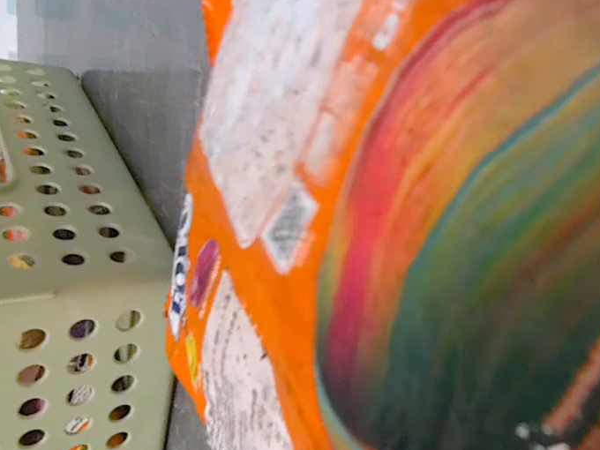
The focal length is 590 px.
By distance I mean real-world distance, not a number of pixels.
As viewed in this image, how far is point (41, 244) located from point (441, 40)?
0.579 ft

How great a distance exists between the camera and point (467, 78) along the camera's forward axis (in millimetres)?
76

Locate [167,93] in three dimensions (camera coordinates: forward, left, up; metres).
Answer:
(0.242, 0.050, 0.047)

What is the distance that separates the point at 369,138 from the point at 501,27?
0.076ft

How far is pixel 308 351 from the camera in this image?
91mm

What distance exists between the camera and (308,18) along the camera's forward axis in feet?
0.359

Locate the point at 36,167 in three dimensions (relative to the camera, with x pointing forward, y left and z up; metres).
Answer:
(0.259, 0.105, 0.021)

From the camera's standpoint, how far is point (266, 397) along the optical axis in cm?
10.7

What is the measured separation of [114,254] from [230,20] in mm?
115

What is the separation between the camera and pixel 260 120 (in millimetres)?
116

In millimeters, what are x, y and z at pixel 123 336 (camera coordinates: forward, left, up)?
(224, 63, -39)

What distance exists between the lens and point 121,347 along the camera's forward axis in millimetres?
230

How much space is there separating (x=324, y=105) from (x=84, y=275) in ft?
0.459

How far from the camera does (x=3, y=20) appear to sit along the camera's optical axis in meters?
0.568

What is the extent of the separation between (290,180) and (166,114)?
151 millimetres

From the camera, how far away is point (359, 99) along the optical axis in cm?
9.2

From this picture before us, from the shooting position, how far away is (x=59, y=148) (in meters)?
0.276
